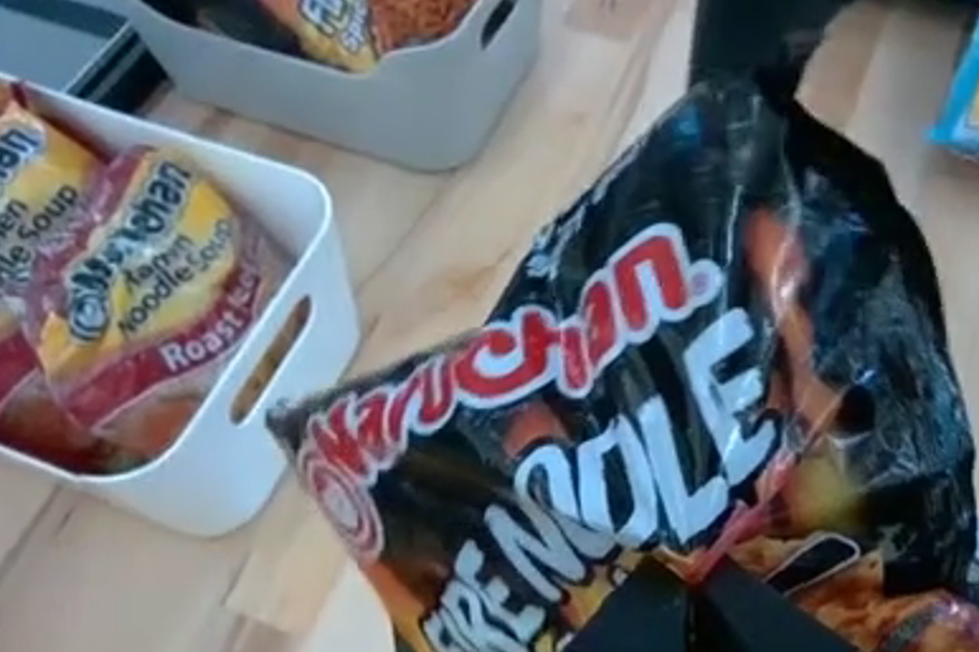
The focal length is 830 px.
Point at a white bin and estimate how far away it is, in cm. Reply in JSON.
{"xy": [412, 112], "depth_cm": 38.5}
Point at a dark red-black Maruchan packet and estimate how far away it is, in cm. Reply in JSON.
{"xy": [693, 409], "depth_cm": 10.4}
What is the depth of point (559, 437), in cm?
10.9
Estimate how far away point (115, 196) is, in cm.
30.6
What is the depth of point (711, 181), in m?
0.110
